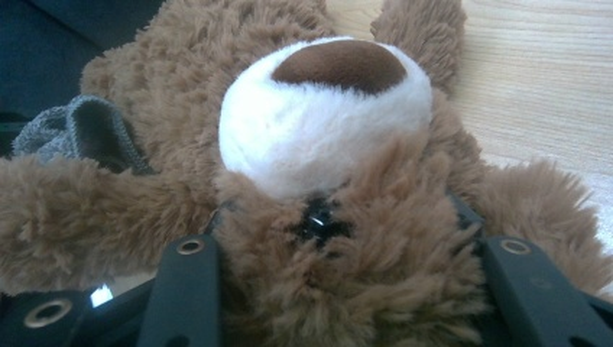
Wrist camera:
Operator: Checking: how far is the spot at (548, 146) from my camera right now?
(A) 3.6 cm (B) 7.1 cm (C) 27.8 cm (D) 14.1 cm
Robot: D
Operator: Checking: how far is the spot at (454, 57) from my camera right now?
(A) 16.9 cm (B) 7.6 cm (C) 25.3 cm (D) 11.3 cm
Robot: A
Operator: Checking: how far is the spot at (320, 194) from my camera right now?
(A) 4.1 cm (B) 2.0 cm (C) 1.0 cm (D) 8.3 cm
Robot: D
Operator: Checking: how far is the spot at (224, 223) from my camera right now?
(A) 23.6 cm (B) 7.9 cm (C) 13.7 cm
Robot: B
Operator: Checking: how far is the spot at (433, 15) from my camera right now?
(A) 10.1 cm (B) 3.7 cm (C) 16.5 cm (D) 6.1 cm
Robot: C
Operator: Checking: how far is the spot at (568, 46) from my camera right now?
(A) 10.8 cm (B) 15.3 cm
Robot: B
